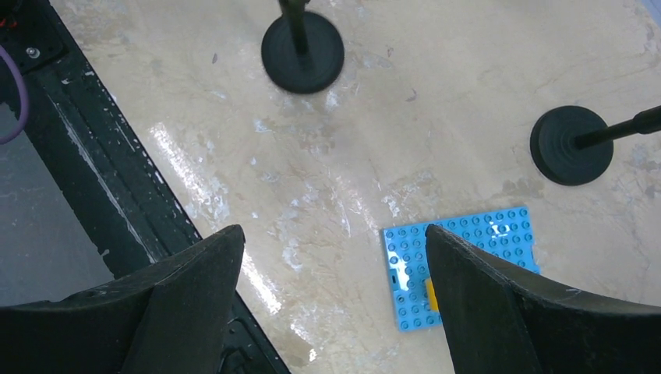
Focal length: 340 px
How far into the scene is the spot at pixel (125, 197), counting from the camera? Around 43 cm
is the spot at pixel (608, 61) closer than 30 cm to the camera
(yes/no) No
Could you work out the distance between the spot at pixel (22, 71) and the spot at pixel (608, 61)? Around 80 cm
